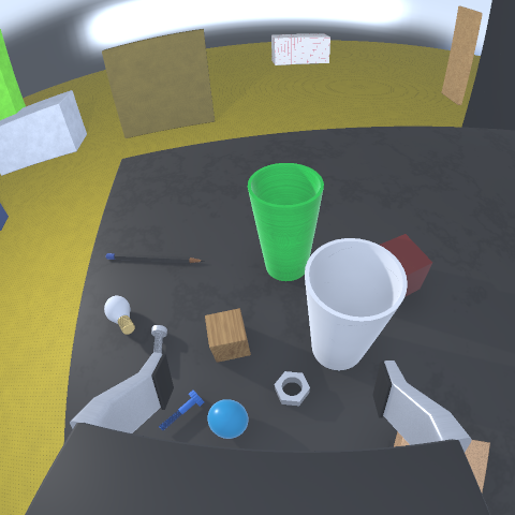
The lateral shift required before the jaws line up with the block at x=410, y=261 is 0.124 metres right.
For the jaws to reach the cup at x=285, y=222, they need to travel 0.004 metres right, 0.038 metres up and 0.142 metres forward.
The lateral offset of the bolt at x=159, y=337 from the gripper fingertips is 0.116 metres left.
For the tool tip to get to the nut, move it 0.012 metres right, 0.082 metres down and 0.089 metres forward.
In the eye-in-hand camera, the up/down gap between the gripper's aim and the ball is 0.081 metres down.
